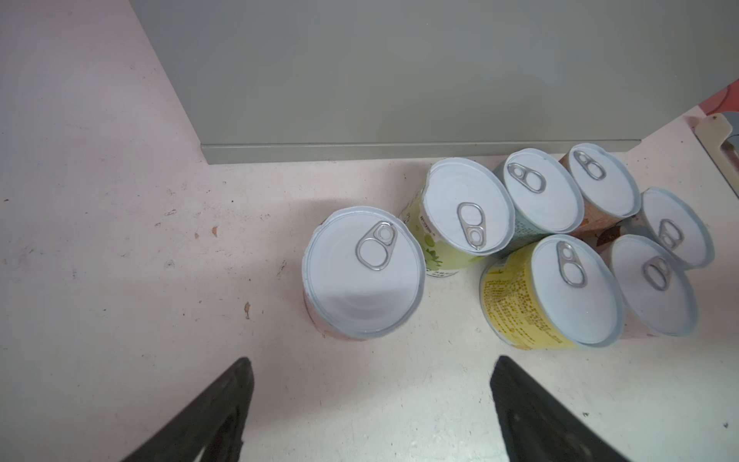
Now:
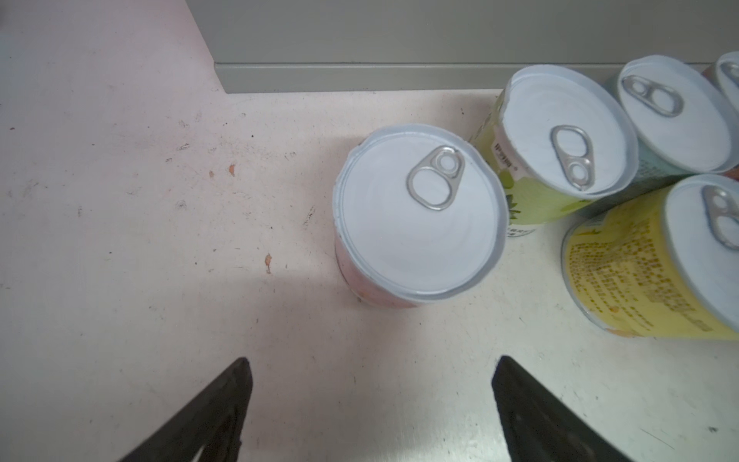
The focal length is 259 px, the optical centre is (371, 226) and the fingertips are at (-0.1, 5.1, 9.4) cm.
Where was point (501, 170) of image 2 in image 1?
[426, 234]
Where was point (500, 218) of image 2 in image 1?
[422, 273]
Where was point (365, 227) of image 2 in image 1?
[326, 285]
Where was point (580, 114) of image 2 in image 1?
[477, 193]
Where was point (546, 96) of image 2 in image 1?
[455, 180]
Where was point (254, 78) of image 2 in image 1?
[234, 154]
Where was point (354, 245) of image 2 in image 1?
[318, 299]
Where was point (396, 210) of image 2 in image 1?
[348, 272]
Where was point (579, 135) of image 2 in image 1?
[477, 209]
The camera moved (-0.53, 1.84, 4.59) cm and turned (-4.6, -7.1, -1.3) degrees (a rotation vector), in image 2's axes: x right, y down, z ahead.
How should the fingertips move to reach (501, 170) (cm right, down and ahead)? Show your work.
Same point in image 1: (426, 234)
Lens distortion: small, but non-square pixels can throw off triangulation
Depth by eye ≈ 13.5 cm
Right of the camera ≈ 6.8 cm
Down from the camera ≈ -2.7 cm
Offset = (right, down, depth) - fingertips = (6.8, -2.7, 13.5) - (-0.1, 5.1, 9.4) = (6.9, -7.8, 4.1) cm
Between the fingers? no
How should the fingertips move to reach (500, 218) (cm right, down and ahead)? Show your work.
Same point in image 1: (422, 273)
Lens distortion: small
With the camera's turn undone = (422, 273) rotated by (4.6, 7.1, 1.3) degrees = (455, 254)
Shift in x = 455 - 500 = -45 px
Pixels from centre = 455 - 371 = 84 px
Depth = (focal length · move right - pixels from centre · move ahead) / shift = (259 · (-0.53) - 84 · 4.59) / (-45) = (-137.27 - 385.56) / (-45) = -522.83 / (-45) = 11.6 cm
Right of the camera = (x - centre x) · depth / focal length = (500 - 371) · 11.6 / 259 = 5.8 cm
Down from the camera = (y - centre y) · depth / focal length = (218 - 226) · 11.6 / 259 = -0.4 cm
Offset = (right, down, depth) - fingertips = (5.8, -0.4, 11.6) - (-0.1, 5.1, 9.4) = (5.9, -5.5, 2.2) cm
Between the fingers? no
